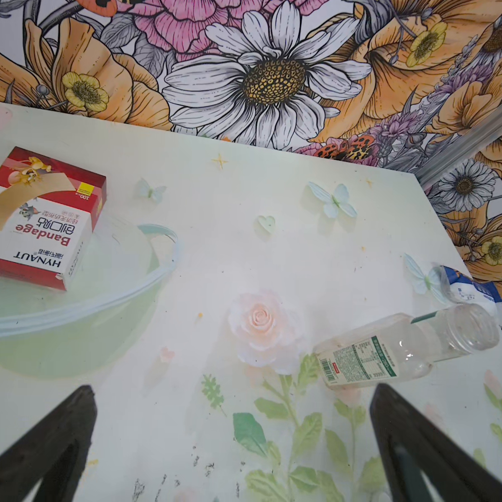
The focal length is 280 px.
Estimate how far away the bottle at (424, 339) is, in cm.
30.5
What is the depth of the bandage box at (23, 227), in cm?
29.8
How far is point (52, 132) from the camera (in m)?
0.408
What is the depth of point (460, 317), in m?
0.250
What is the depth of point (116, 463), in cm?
26.8
